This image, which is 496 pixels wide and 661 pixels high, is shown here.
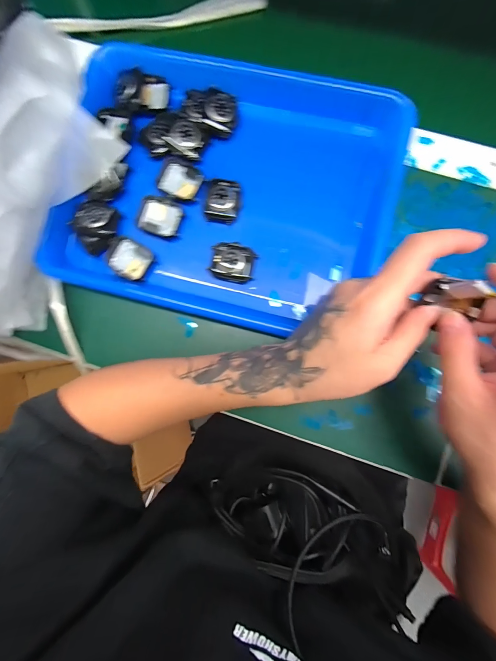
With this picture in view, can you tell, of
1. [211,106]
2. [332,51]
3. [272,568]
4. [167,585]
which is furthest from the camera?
[332,51]

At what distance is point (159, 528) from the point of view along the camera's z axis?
277 millimetres

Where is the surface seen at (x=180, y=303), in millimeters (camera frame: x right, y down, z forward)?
(-71, -28, 296)

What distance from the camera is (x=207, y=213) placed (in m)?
0.287

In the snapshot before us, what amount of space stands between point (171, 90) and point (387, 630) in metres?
0.550

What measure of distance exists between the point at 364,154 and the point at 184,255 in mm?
207

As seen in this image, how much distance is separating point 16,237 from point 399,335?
0.325 metres

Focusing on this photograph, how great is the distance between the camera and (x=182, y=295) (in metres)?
0.296

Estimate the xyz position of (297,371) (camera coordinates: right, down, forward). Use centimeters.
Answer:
(3.5, 2.9, 19.4)

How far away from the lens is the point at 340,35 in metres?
0.796

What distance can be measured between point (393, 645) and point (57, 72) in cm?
57.3

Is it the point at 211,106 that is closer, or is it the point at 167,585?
the point at 167,585

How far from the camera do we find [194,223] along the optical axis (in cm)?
29.3

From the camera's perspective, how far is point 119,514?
26.3cm

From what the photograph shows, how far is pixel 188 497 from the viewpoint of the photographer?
349 mm

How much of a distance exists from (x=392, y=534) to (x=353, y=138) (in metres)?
0.491

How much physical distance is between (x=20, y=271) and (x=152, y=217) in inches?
5.28

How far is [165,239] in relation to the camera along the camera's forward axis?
0.292 metres

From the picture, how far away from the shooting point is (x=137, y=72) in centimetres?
28.8

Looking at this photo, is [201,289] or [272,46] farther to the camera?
[272,46]

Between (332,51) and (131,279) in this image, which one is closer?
(131,279)

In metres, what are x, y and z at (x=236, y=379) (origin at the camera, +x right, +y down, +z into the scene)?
(-0.008, 0.036, 0.207)

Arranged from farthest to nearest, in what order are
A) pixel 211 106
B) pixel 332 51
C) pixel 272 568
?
pixel 332 51, pixel 272 568, pixel 211 106
